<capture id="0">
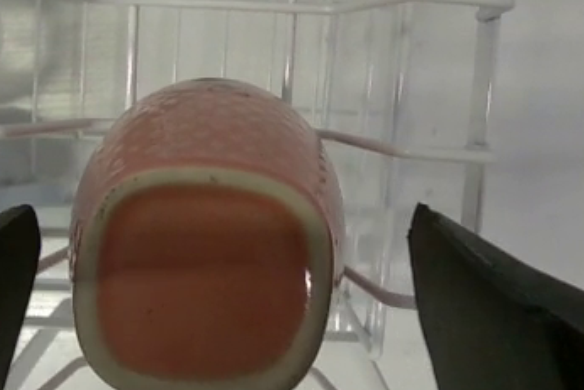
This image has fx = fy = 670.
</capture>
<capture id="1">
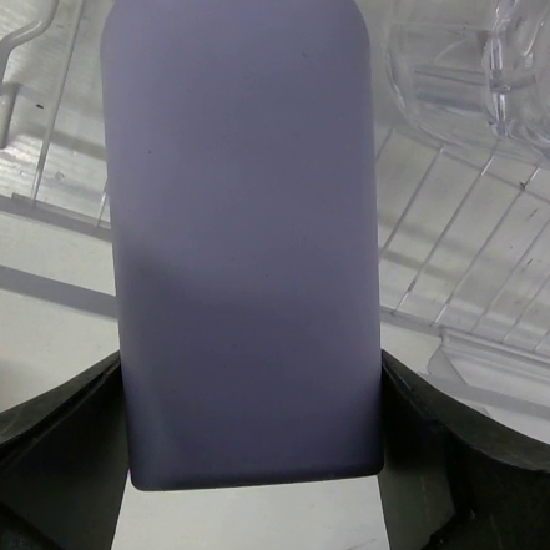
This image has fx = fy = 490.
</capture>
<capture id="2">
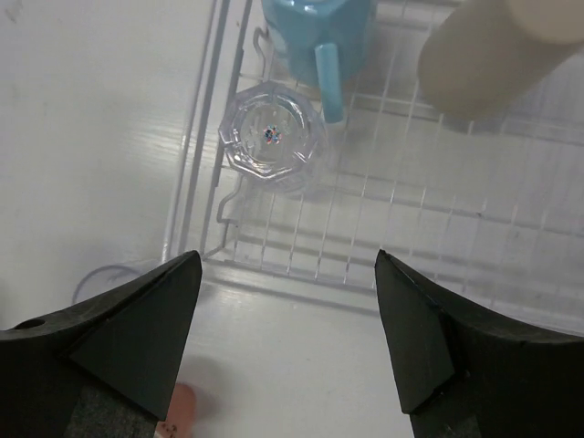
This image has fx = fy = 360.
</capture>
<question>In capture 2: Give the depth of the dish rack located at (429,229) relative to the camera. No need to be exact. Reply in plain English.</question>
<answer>The distance between the lens and the dish rack located at (429,229) is 35 centimetres.</answer>
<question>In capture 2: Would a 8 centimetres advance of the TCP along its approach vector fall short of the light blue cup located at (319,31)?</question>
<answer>Yes</answer>
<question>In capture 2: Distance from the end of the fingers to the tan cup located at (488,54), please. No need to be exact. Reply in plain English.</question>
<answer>The tan cup located at (488,54) sits 18 centimetres from the gripper's fingertips.</answer>
